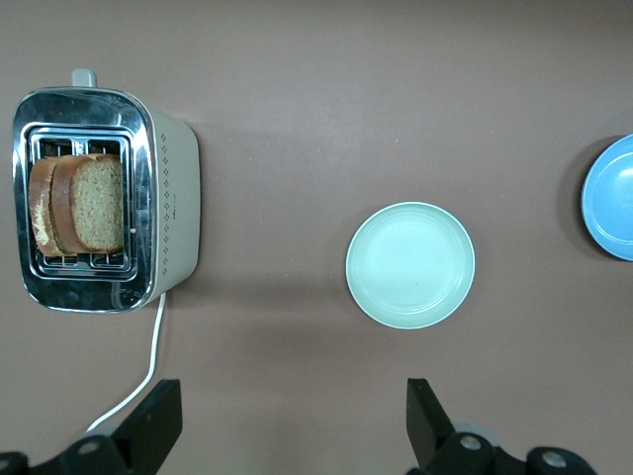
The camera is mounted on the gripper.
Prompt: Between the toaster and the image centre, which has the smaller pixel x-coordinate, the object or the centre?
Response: the object

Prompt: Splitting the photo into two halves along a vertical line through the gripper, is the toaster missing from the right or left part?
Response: right

